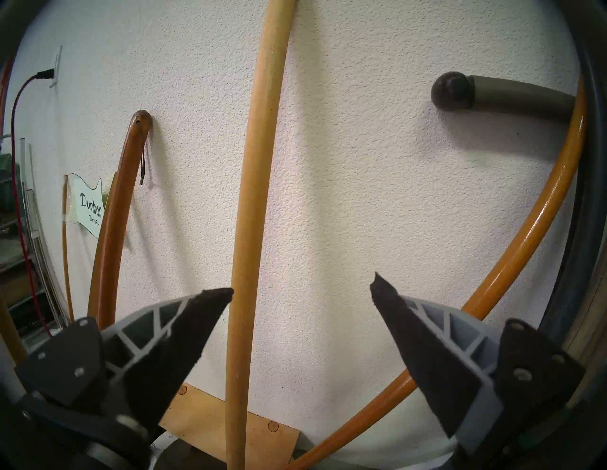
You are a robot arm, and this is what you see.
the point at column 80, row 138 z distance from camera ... 0.433 meters
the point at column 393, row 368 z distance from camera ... 0.353 meters
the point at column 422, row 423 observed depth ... 0.375 meters
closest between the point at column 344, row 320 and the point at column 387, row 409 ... The point at column 387, row 409
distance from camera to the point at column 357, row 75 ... 0.245 meters
